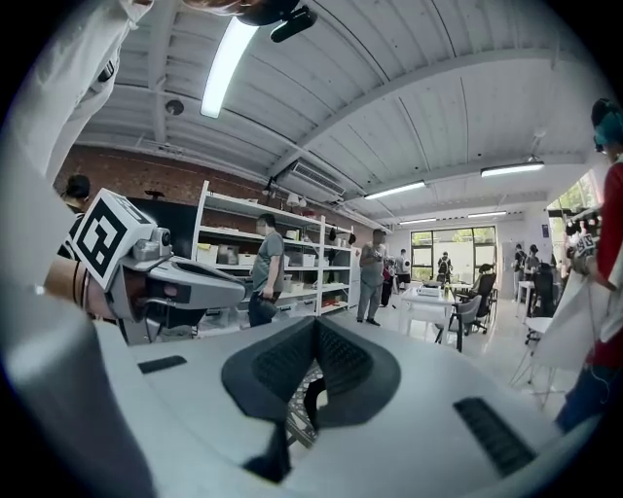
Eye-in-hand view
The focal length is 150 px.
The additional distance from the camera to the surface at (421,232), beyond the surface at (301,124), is 10.4 ft.
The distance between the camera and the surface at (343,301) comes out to 10.9 ft.
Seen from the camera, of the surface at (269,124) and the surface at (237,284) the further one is the surface at (269,124).
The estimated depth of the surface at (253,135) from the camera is 5.8 ft.
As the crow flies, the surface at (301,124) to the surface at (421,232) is 17.3 ft.
